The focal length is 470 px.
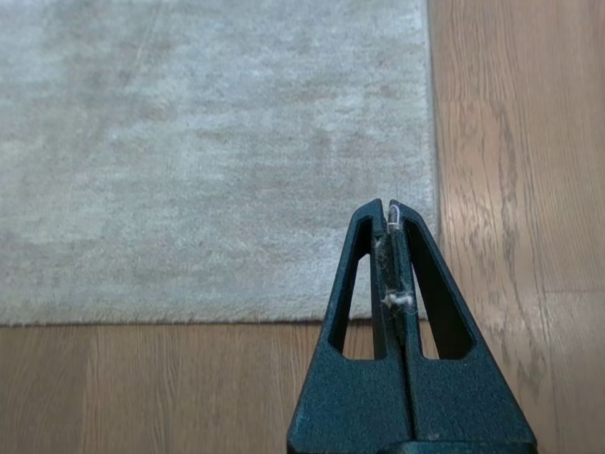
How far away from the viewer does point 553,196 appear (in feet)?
2.149

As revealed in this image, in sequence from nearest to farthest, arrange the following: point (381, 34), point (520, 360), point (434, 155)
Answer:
point (520, 360)
point (434, 155)
point (381, 34)

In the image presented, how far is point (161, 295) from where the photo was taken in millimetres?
678

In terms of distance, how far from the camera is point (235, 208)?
0.701 metres

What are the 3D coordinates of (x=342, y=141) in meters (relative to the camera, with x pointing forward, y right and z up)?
(0.709, 0.062, 0.130)

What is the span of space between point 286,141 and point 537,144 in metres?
0.384

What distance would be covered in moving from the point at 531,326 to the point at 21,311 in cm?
72.6

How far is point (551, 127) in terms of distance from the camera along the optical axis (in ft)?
2.246

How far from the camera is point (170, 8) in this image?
81.4cm

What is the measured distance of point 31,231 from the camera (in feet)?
2.404

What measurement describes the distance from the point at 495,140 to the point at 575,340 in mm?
312

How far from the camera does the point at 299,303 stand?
64.1 cm

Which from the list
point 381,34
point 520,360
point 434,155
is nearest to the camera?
point 520,360

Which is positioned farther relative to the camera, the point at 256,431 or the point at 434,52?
the point at 434,52

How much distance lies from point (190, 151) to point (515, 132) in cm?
50.0

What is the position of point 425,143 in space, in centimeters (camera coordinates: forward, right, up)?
(69.2, 18.7, 12.6)

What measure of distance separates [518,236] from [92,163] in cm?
65.3

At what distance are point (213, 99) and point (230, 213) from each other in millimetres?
193

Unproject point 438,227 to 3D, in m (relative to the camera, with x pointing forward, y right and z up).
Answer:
(0.625, 0.187, -0.001)

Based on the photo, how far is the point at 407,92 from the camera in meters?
0.719

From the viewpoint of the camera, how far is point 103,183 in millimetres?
739

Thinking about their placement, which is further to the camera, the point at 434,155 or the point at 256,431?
the point at 434,155
